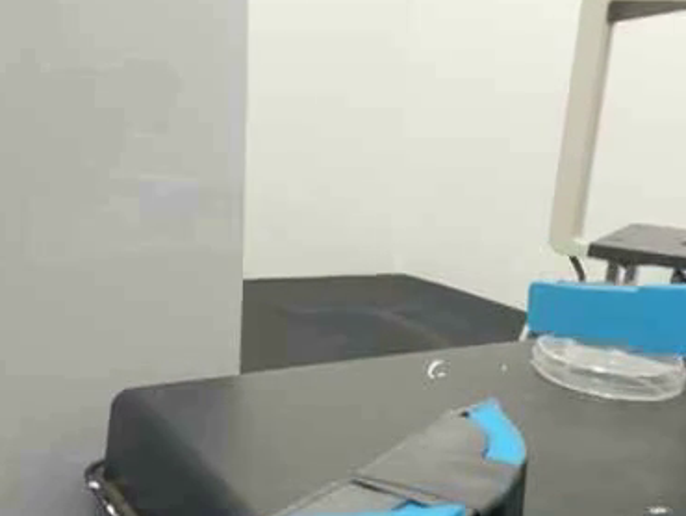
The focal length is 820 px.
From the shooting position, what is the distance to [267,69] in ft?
3.95

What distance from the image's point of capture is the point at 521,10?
1193mm

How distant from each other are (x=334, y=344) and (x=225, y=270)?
0.45m

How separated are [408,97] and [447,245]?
248mm

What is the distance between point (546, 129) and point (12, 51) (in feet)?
2.96

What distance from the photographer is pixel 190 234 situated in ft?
1.49

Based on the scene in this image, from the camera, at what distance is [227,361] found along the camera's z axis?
482mm

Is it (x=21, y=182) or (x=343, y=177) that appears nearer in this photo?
(x=21, y=182)

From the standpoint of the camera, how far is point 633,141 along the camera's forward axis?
1.06 meters

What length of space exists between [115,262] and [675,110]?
809 millimetres

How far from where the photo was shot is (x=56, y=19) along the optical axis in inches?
15.44

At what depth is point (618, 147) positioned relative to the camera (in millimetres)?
1076

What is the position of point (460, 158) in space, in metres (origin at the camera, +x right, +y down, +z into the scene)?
(0.180, -0.150, 1.277)

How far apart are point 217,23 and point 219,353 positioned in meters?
0.18

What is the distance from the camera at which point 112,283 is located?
426 millimetres

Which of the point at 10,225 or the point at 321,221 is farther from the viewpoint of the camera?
the point at 321,221

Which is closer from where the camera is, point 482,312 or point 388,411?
point 388,411

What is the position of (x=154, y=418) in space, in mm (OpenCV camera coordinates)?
(-86, 74, 377)

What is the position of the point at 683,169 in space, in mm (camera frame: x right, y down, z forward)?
(414, -106, 1014)

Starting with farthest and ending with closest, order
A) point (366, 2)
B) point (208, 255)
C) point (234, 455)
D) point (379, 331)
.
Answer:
point (366, 2) > point (379, 331) > point (208, 255) > point (234, 455)

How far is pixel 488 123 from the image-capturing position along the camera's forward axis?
48.74 inches

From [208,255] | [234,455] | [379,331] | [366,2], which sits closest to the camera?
[234,455]

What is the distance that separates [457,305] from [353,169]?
298 millimetres
